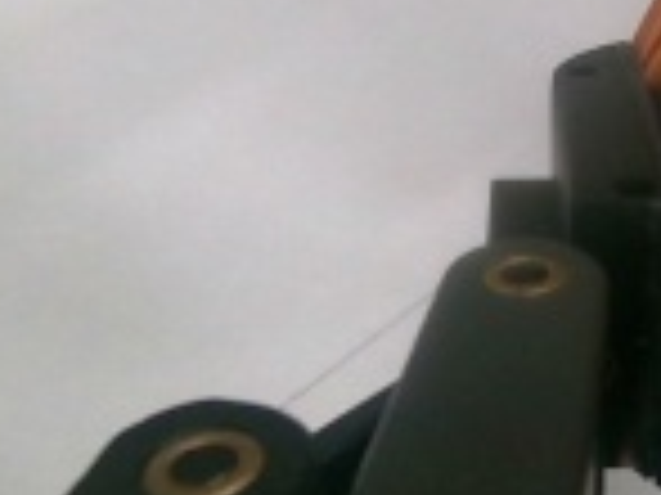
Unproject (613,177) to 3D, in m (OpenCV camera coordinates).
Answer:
(0.027, -0.007, 0.090)

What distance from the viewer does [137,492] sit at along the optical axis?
0.067 m

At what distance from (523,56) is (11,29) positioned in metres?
0.130

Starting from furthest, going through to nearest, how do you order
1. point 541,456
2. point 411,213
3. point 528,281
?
point 411,213
point 528,281
point 541,456

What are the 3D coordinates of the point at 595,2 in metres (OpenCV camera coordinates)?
(0.080, -0.075, 0.289)

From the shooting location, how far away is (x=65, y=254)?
23.6 cm

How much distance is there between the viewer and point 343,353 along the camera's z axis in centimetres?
24.1

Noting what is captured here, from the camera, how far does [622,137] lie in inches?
3.84

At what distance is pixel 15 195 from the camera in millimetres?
238

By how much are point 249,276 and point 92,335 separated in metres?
0.036

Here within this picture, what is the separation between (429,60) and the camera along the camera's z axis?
271 mm

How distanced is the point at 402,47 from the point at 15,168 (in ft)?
0.327

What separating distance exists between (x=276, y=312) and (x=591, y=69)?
13.7 centimetres

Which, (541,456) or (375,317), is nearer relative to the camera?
(541,456)

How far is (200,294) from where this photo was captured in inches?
9.41

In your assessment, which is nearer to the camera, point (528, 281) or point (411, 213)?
point (528, 281)

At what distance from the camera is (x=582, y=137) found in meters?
0.099

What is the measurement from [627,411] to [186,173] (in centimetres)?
17.1

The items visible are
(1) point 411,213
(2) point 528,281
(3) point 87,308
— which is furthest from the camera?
(1) point 411,213

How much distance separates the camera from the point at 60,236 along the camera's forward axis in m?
0.237

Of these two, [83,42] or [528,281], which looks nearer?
[528,281]

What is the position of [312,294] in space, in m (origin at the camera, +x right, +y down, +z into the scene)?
(-0.003, 0.011, 0.244)

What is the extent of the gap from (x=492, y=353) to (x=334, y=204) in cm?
18.2
